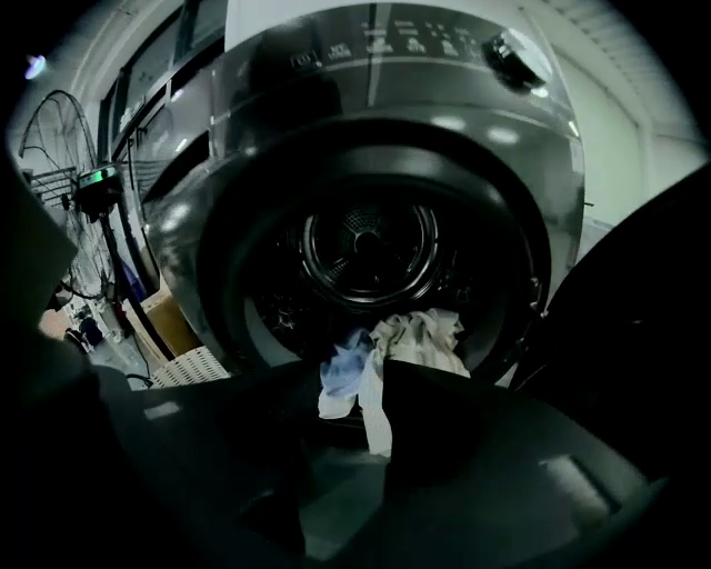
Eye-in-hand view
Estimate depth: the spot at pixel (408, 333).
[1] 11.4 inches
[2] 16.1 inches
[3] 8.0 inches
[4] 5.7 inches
1
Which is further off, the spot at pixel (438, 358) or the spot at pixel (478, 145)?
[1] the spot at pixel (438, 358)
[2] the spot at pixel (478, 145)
1
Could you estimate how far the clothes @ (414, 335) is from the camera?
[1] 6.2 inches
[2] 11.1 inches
2
